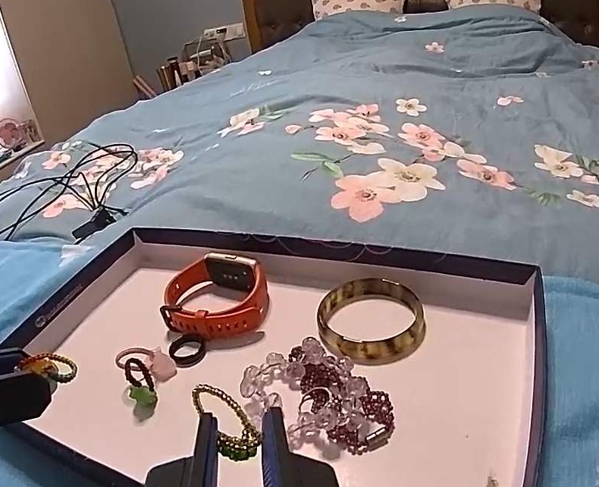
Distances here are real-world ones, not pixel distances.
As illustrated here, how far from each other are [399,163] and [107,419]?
0.48 m

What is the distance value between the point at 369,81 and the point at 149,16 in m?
2.15

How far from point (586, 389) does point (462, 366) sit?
70mm

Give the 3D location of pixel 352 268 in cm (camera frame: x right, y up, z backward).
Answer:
(3.4, -1.6, -29.5)

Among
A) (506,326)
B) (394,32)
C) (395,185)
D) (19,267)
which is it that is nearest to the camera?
(506,326)

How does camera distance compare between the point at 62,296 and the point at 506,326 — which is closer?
the point at 506,326

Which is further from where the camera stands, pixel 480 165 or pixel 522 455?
pixel 480 165

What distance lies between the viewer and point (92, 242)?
593 millimetres

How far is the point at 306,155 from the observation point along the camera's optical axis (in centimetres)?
61.5

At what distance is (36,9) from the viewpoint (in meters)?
2.07

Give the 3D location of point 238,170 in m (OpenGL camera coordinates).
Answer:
(-0.080, 0.099, -0.618)

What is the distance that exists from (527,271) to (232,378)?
0.589 feet

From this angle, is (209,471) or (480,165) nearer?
(209,471)

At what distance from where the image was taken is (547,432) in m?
0.18

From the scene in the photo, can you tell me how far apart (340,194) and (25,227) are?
0.58m

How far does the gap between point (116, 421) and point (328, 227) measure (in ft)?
1.06

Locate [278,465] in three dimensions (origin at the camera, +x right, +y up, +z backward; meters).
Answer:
(-0.004, -0.047, -0.091)

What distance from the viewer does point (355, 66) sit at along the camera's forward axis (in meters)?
1.19

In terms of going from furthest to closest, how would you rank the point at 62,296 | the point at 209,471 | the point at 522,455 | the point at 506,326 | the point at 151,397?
the point at 62,296 → the point at 506,326 → the point at 151,397 → the point at 522,455 → the point at 209,471

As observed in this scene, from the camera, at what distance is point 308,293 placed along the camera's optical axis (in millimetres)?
300

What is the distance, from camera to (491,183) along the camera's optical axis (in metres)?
0.57

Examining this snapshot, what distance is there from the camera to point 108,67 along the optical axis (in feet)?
8.58

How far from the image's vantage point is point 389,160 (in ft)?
1.97
